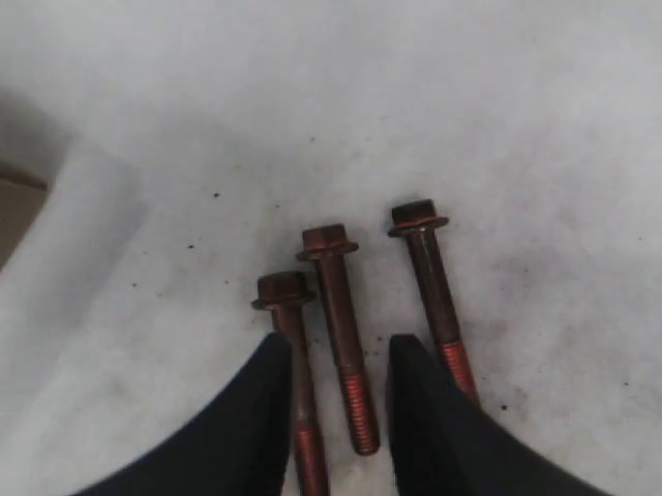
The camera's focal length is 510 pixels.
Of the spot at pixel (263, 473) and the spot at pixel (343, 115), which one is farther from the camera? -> spot at pixel (343, 115)
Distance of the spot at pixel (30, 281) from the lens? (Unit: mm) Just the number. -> 161
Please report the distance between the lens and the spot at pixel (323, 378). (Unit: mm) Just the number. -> 169
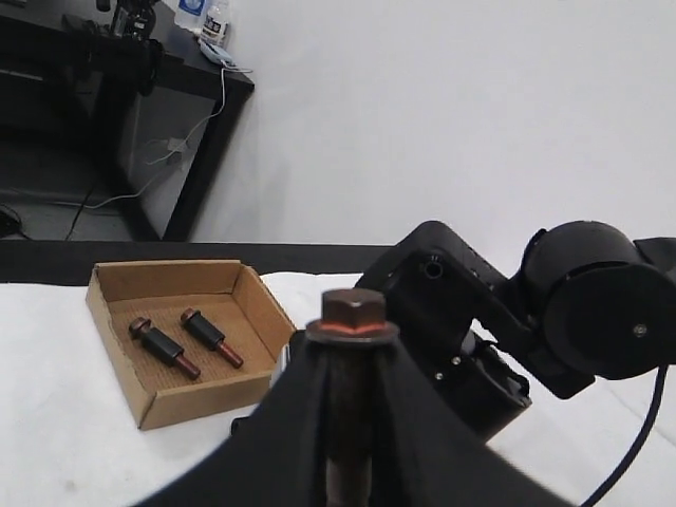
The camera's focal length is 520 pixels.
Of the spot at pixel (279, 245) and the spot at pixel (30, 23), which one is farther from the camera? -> spot at pixel (30, 23)
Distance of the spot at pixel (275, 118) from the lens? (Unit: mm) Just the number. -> 1280
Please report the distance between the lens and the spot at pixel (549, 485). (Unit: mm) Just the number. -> 537
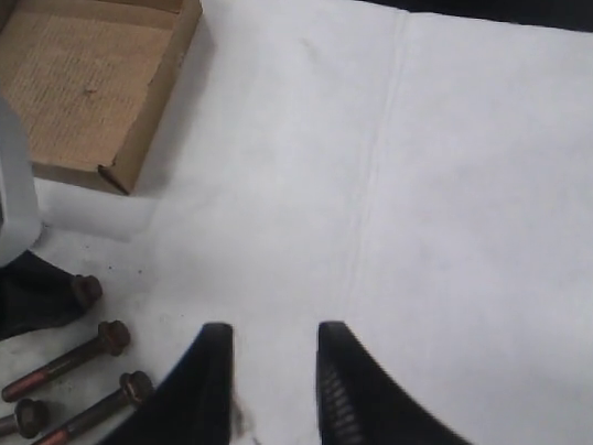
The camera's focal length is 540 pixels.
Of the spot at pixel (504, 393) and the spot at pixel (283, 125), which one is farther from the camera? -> spot at pixel (283, 125)
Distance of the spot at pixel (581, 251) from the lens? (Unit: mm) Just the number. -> 297
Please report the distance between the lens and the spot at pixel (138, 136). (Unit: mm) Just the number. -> 326
